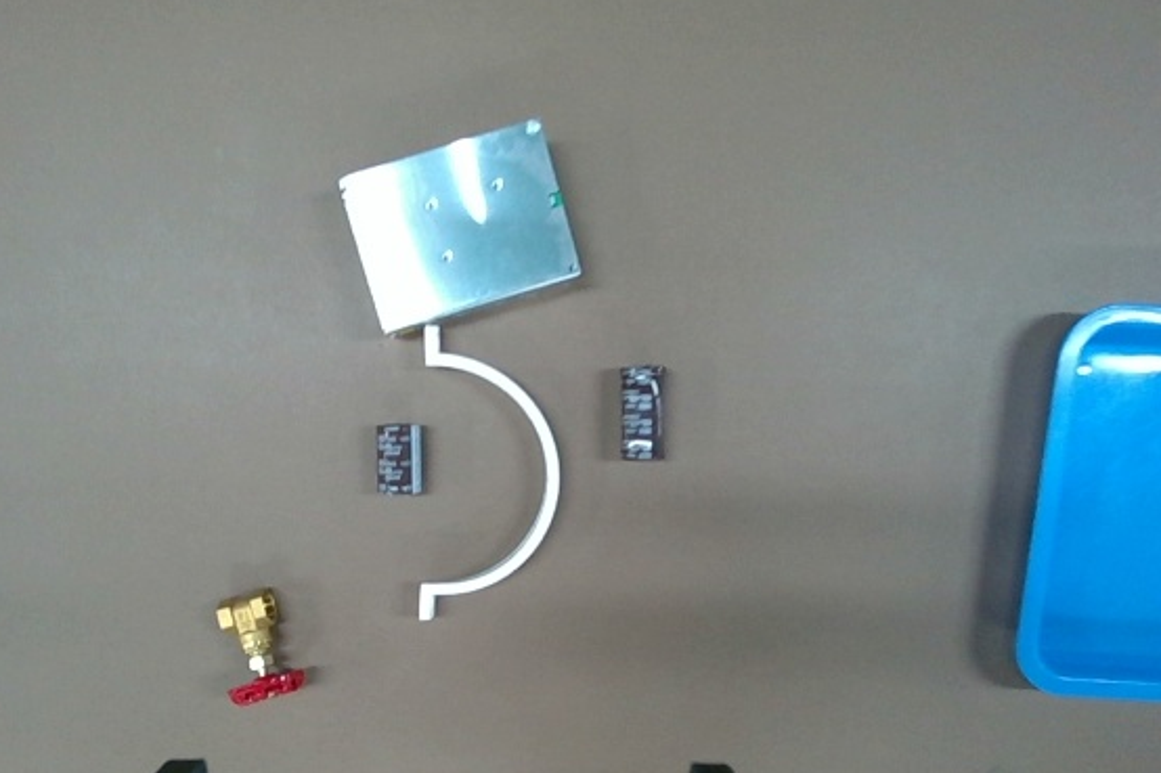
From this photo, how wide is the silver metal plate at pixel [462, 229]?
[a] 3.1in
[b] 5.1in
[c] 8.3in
[b] 5.1in

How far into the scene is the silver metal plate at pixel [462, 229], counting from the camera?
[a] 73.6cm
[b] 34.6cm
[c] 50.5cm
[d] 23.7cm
[c] 50.5cm

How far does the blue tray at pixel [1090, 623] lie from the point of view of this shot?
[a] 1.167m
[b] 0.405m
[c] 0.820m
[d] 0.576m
[d] 0.576m

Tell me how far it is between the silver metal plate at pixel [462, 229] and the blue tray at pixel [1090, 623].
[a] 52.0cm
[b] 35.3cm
[a] 52.0cm

